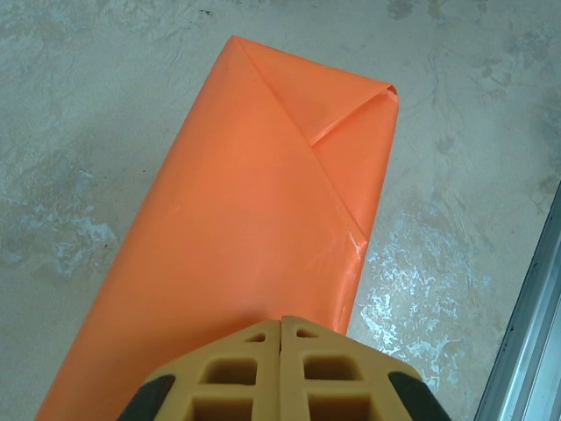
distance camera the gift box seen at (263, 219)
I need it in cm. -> I'd estimate 10 cm.
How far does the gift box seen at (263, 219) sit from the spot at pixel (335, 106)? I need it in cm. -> Around 5 cm.
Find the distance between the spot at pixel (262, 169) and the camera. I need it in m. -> The camera is 0.11 m from the spot at pixel (262, 169).
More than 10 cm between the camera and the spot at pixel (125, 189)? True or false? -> true
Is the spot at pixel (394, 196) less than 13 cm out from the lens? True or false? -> false
